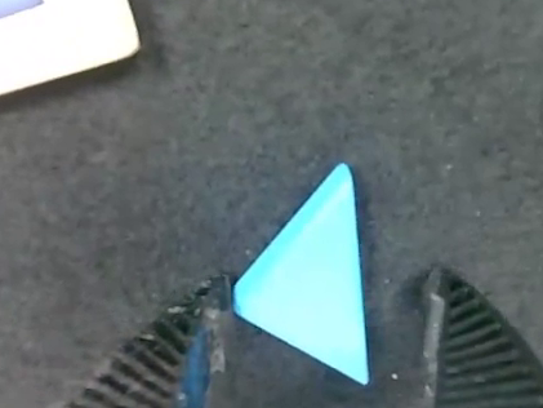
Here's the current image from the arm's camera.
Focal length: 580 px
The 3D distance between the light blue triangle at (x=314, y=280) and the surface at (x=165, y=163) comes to 36 mm.
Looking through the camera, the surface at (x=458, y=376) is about 93 mm away.
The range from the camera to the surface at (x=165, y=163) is 110 mm.
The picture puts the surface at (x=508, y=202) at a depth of 114 mm.
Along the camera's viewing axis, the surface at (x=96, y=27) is 92 mm out.
